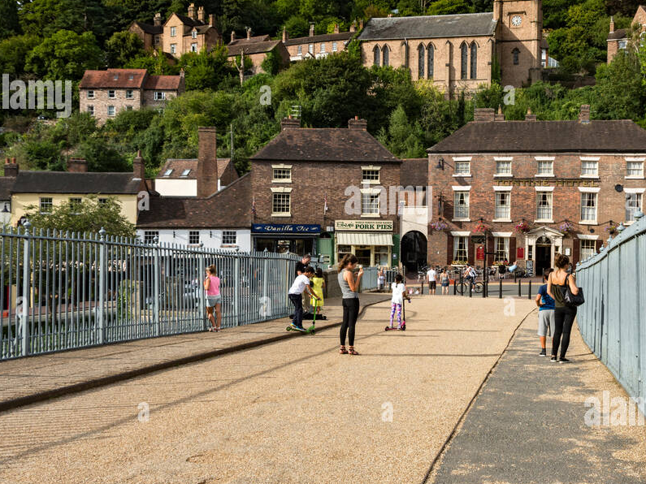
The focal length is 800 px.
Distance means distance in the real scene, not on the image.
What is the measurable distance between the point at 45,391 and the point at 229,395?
186 centimetres

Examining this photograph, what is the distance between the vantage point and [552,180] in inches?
1899

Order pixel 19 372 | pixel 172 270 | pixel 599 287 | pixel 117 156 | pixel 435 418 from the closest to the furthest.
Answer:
pixel 435 418 → pixel 19 372 → pixel 599 287 → pixel 172 270 → pixel 117 156

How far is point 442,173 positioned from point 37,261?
40216mm

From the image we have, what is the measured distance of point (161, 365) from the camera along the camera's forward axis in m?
11.0

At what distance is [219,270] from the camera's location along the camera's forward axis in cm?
1871

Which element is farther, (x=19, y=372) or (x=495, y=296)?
(x=495, y=296)

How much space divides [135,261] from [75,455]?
28.5 ft

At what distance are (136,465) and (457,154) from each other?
45747 millimetres

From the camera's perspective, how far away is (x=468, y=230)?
49.0 metres

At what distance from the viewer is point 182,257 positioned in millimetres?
16443

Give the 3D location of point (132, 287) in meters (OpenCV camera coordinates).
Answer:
(-3.33, 0.79, 14.44)

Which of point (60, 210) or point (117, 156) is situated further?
point (117, 156)

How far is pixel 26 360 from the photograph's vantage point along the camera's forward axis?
431 inches

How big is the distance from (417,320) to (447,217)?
28.7 metres

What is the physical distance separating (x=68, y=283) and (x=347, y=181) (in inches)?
1489

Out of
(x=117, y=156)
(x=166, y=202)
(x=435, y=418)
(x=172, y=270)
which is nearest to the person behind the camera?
(x=435, y=418)

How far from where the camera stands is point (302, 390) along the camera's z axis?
9195 millimetres

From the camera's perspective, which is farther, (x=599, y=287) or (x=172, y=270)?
(x=172, y=270)

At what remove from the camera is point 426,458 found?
5803 millimetres

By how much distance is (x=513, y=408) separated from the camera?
7823 millimetres

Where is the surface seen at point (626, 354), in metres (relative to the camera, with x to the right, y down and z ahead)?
(3.50, 1.30, 9.02)

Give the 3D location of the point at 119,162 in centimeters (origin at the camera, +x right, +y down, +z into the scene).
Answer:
(-1907, -756, 7755)
